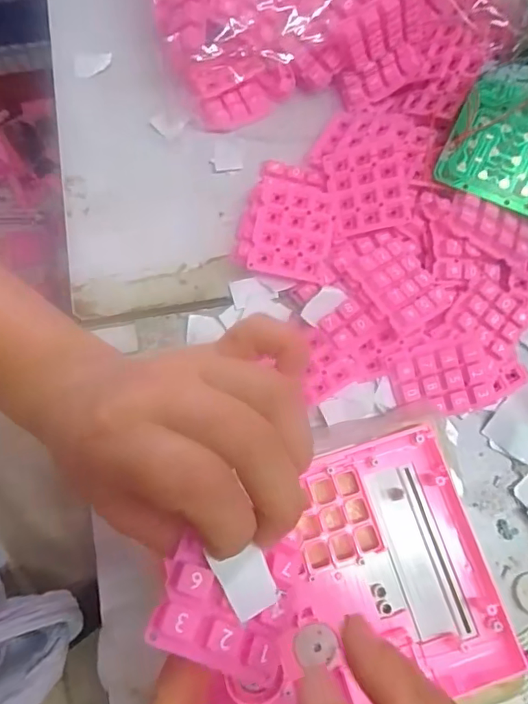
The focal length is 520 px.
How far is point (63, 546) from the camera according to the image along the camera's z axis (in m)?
0.361

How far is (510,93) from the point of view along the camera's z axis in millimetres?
327

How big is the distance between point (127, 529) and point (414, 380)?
0.656 ft

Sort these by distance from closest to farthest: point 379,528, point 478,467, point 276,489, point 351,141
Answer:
point 276,489 → point 379,528 → point 478,467 → point 351,141

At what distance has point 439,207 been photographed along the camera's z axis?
34.1 cm

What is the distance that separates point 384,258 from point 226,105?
0.551ft

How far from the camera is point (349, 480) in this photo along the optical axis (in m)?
0.295

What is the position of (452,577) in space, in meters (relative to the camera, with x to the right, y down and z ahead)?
(0.104, 0.124, 0.285)

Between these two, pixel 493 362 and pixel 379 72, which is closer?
pixel 493 362

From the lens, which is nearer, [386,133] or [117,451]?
[117,451]

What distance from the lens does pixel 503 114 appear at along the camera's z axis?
328 mm

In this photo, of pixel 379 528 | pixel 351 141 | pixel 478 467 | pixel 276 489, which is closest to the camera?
pixel 276 489

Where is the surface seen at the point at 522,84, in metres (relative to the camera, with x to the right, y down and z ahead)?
(0.163, -0.169, 0.326)

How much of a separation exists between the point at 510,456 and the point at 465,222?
152mm

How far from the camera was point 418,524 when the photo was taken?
29.3 centimetres

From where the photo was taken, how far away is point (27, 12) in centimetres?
93.1

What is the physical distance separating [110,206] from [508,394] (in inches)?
11.87

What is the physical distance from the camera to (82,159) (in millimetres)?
382

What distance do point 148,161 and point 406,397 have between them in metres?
0.252

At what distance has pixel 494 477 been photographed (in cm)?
32.8

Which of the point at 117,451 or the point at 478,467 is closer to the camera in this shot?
the point at 117,451

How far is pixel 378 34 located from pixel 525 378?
0.249 m

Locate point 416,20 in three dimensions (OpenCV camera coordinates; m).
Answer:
(0.105, -0.227, 0.354)
